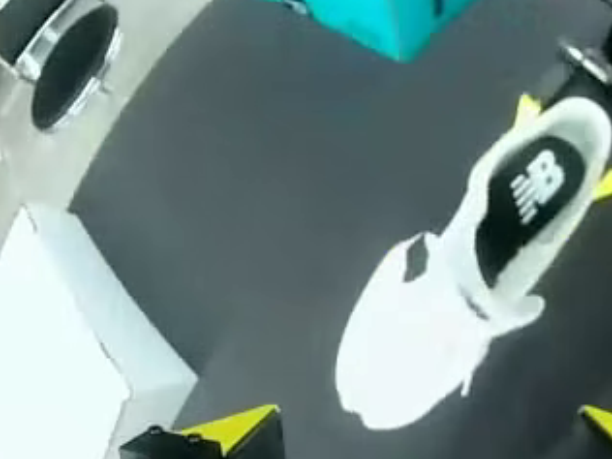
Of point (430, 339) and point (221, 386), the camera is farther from point (221, 386).
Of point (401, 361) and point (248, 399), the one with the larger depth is point (248, 399).
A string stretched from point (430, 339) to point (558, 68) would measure 27 cm.
